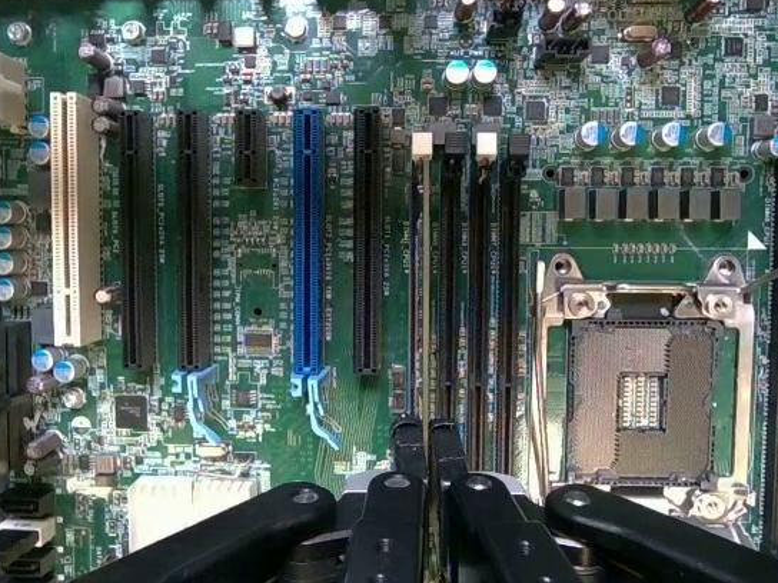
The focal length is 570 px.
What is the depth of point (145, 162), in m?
0.196
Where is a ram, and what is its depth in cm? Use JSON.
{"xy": [421, 286], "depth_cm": 19.5}
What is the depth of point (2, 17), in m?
0.199
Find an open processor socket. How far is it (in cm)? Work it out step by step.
Position in the image: (641, 400)
Edge pixels: (532, 388), (753, 390)
Size in pixels = sqrt((753 - 532)^2 + (390 - 388)^2) = 221 px
True size: about 7.7 cm
Distance from the camera = focal length * true size / size in pixels = 570 * 7.7 / 221 = 19.9 cm
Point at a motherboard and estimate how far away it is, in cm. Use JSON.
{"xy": [263, 230], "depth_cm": 20.0}
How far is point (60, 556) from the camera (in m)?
0.208
